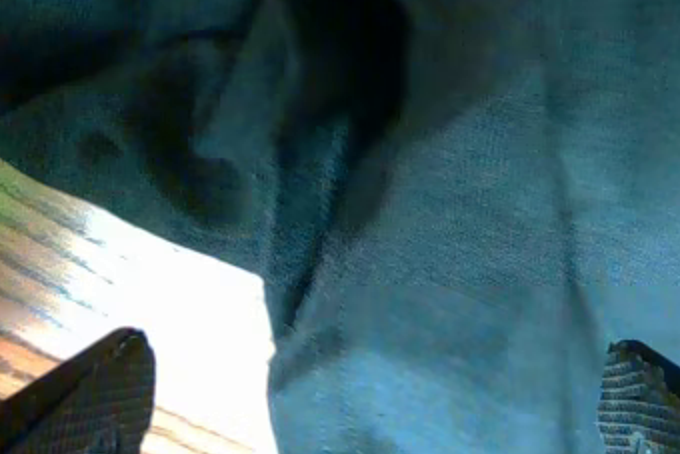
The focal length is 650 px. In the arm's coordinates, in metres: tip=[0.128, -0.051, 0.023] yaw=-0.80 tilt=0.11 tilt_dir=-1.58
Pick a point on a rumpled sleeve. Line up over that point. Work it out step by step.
Rumpled sleeve: at (421, 273)
Spot straight below the gripper: (365, 230)
Gap right in the image ≈ 0.011 m
Gap up in the image ≈ -0.012 m
Image right, in the arm's axes = (cos(yaw), sin(yaw)) = (cos(-0.80), sin(-0.80)) = (0.697, -0.717)
Image up, in the arm's axes = (-sin(yaw), cos(yaw)) = (0.717, 0.697)
Move = gap right · image right + gap up · image up = 0.011 · (0.697, -0.717) + (-0.012) · (0.717, 0.697) = (-0.001, -0.016) m
New position = tip + move = (0.128, -0.051) + (-0.001, -0.016) = (0.127, -0.067) m
Distance to move = √((-0.001)² + (-0.016)²) = 0.016 m
Lined up already (within 0.02 m)? 0.016 < 0.02, so yes
